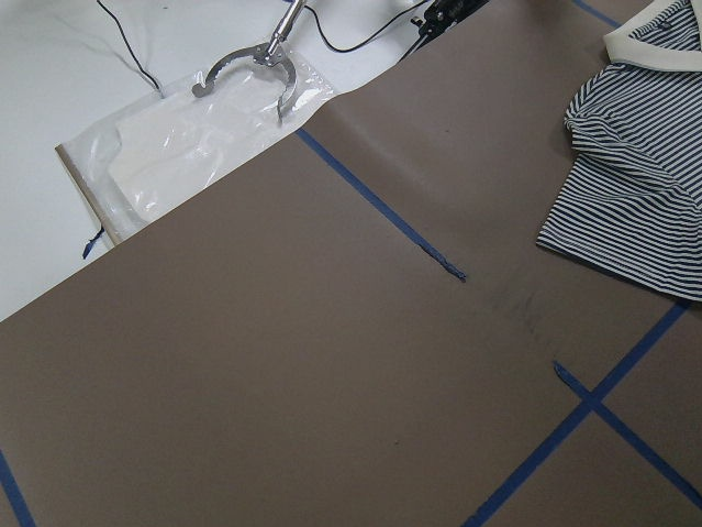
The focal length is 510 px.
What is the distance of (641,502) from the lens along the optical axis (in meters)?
0.383

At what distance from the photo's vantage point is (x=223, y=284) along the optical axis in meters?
0.487

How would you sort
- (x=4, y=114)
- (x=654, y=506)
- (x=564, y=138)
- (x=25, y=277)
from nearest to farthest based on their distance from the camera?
(x=654, y=506)
(x=564, y=138)
(x=25, y=277)
(x=4, y=114)

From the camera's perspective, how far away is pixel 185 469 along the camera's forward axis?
41.0 centimetres

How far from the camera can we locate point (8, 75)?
31.56 inches

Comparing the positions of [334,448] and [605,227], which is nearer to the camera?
[334,448]

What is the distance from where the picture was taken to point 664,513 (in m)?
0.379

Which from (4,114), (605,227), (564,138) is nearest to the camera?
(605,227)

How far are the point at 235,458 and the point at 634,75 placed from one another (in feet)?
1.930

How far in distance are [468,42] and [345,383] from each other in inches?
17.60

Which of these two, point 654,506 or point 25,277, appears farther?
point 25,277

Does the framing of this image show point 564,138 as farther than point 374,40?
No

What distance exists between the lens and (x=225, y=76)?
767 mm

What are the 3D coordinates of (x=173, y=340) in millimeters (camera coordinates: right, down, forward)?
(-161, 70, 462)

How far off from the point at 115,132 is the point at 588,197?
62.4cm

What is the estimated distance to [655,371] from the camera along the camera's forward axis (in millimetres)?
430

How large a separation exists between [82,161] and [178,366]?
41.1 cm

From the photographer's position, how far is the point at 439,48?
2.053 ft

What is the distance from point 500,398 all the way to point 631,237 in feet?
0.688

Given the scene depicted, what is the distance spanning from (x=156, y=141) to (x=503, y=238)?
494 millimetres

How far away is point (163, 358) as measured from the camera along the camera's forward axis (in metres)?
0.454

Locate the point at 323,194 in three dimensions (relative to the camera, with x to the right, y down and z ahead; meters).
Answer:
(-0.028, -0.072, 0.531)

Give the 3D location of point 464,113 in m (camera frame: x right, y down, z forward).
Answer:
(0.127, -0.168, 0.576)
